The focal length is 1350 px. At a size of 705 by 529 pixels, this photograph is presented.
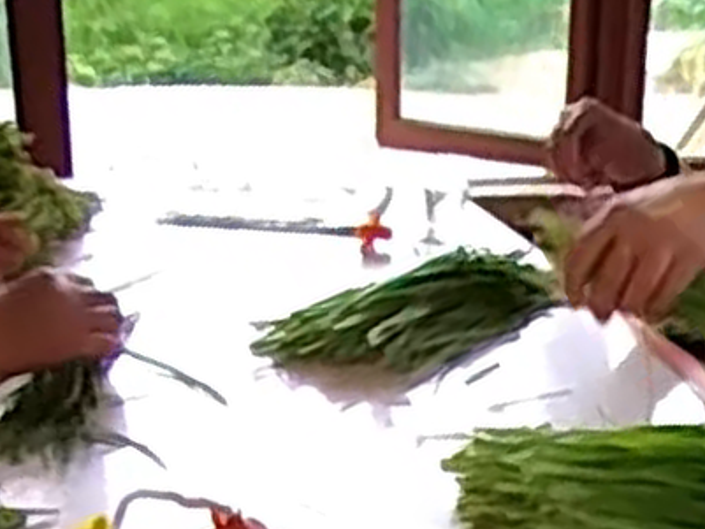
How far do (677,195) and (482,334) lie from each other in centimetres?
31.4

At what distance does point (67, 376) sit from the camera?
3.334ft

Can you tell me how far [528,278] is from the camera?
1.21 metres

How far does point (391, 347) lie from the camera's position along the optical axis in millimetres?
1093

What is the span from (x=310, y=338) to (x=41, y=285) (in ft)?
0.70

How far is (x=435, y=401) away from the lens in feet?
3.47

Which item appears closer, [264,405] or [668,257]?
[668,257]

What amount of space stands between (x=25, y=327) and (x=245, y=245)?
41.5 centimetres

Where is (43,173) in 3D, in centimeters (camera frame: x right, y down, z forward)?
(-29.5, -8.7, 132.0)

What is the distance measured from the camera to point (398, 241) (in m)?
1.42

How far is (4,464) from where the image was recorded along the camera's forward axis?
0.92m

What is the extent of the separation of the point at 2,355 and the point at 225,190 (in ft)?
1.88

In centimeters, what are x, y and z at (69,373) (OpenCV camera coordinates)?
(-21.1, 8.2, 102.0)

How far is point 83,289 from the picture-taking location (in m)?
1.05

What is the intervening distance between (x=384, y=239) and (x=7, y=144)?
378 millimetres

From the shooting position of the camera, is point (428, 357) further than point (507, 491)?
Yes

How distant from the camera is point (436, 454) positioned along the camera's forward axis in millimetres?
943

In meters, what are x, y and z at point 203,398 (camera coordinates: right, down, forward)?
(-0.115, 0.103, 1.041)

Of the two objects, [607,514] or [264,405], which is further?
[264,405]

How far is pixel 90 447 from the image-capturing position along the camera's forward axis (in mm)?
956

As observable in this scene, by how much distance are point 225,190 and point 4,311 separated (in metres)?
0.56
